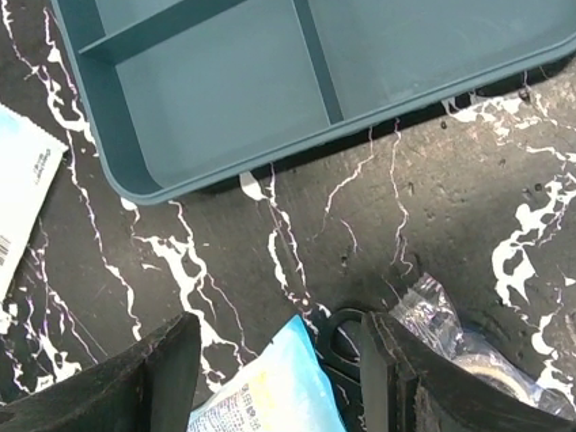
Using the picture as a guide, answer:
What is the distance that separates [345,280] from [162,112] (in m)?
0.122

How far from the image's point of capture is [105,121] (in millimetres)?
257

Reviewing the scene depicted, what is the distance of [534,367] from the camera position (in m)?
0.216

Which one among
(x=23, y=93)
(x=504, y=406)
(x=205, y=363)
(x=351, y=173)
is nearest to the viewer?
(x=504, y=406)

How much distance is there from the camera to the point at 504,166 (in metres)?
0.217

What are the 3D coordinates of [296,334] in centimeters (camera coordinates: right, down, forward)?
(0.4, 5.2, 23.2)

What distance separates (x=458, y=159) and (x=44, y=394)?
0.185 metres

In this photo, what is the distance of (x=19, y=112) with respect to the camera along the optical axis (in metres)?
0.302

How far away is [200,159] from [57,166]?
3.37 inches

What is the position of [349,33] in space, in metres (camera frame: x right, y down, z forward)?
(0.027, -0.078, 0.235)

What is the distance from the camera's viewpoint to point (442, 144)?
8.87 inches

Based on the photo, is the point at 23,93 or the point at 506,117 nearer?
the point at 506,117

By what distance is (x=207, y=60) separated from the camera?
0.259m

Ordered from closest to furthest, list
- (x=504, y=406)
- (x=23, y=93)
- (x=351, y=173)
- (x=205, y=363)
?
1. (x=504, y=406)
2. (x=351, y=173)
3. (x=205, y=363)
4. (x=23, y=93)

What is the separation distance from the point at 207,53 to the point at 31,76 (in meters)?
0.107

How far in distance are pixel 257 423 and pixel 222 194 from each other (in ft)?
0.354

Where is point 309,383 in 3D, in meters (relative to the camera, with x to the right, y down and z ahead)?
(0.009, 0.072, 0.225)

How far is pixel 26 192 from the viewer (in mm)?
298

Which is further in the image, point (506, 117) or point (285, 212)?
point (285, 212)

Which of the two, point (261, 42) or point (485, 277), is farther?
point (261, 42)

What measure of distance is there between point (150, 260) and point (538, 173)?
7.43 inches

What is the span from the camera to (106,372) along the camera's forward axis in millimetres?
95

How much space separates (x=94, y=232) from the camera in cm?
29.0
